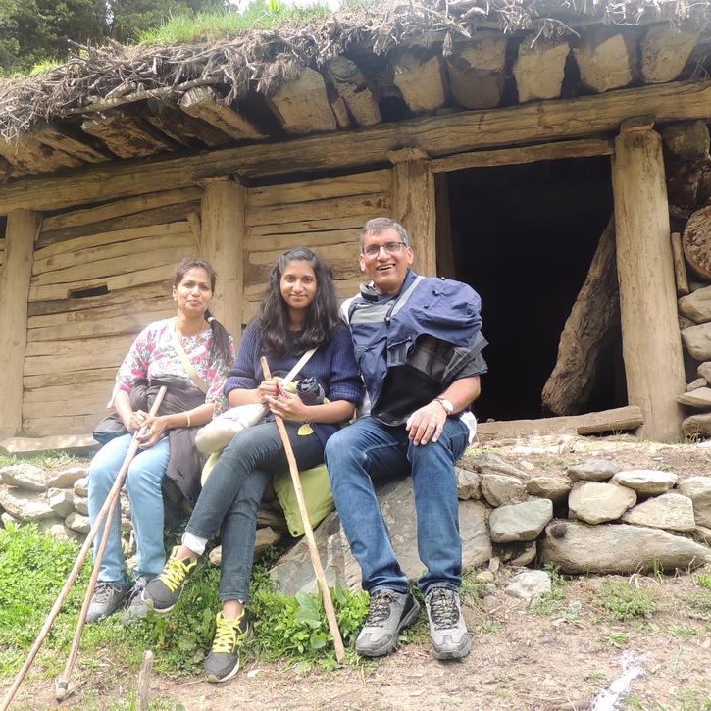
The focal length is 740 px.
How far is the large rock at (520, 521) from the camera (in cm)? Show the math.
Edge pixels: (489, 518), (552, 518)
Real size ≈ 27.4 cm
Size in pixels = 552 - 489 = 63 px
Depth = focal length · real size / size in pixels = 740 · 27.4 / 63 = 321.8 cm
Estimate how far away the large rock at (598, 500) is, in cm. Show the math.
Edge pixels: (567, 501), (637, 501)
Real size ≈ 30.0 cm
Size in pixels = 637 - 567 = 70 px
Depth = focal length · real size / size in pixels = 740 · 30.0 / 70 = 317.1 cm
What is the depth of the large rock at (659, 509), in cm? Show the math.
Edge pixels: (623, 516), (696, 527)
Real size ≈ 31.3 cm
Size in pixels = √((696 - 623)² + (527 - 516)²) = 74 px
Depth = focal length · real size / size in pixels = 740 · 31.3 / 74 = 313.0 cm
